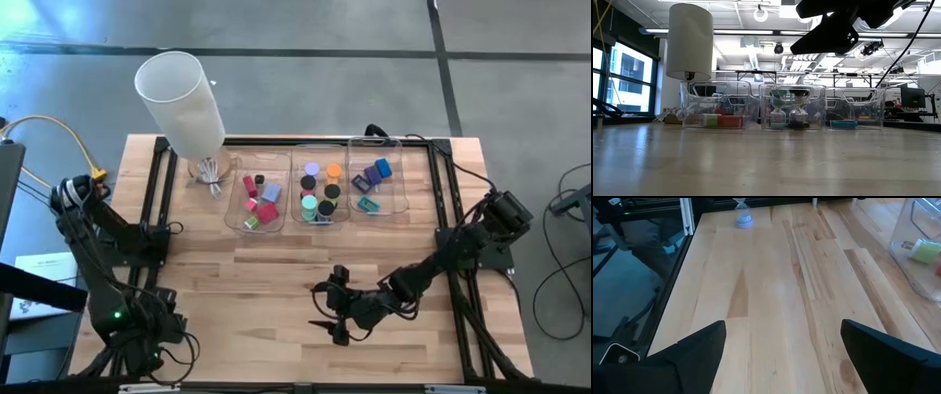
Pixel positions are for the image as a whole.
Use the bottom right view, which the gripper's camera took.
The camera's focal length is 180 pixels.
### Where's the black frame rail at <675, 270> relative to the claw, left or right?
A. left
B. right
A

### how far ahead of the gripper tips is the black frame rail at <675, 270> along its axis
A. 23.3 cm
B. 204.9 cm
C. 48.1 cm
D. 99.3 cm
A

